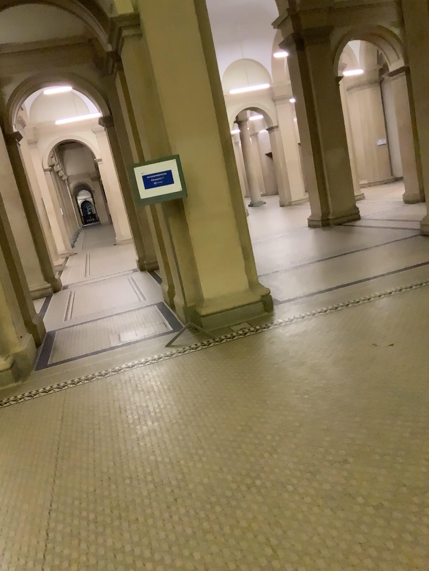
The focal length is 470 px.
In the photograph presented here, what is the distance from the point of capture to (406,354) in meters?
3.37

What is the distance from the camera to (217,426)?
2971 millimetres

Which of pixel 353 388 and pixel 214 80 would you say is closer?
pixel 353 388

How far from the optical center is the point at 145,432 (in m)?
3.06

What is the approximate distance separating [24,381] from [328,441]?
123 inches

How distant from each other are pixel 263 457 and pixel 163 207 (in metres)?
3.03

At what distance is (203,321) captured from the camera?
480 centimetres

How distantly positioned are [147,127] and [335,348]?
2973 millimetres

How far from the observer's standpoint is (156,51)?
4.59m

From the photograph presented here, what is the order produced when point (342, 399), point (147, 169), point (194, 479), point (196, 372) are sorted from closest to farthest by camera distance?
point (194, 479), point (342, 399), point (196, 372), point (147, 169)

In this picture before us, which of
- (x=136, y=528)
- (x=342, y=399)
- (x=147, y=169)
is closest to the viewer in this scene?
(x=136, y=528)

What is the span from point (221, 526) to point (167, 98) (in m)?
3.92

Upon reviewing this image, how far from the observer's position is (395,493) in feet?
6.80

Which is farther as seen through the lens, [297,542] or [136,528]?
[136,528]

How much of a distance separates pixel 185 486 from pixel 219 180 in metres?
3.25

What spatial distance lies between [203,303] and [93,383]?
55.7 inches

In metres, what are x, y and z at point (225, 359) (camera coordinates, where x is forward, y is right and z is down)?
(4.09, 0.11, 0.69)

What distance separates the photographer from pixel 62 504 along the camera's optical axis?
8.14 feet

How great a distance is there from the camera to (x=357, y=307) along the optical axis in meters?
4.64

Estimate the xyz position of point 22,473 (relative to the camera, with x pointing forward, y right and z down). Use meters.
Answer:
(2.87, -1.16, 1.17)

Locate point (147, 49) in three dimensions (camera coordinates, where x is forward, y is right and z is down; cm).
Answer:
(460, -64, -224)

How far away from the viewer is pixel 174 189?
463 centimetres

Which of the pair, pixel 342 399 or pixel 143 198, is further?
pixel 143 198
